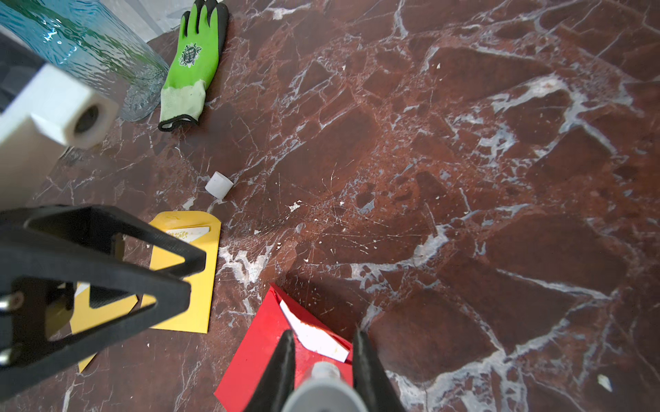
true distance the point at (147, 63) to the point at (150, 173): 7 inches.
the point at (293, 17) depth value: 13 inches.
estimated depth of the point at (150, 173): 14 inches.
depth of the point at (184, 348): 10 inches.
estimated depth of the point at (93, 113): 5 inches.
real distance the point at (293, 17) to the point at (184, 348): 17 inches.
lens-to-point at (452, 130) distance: 8 inches.
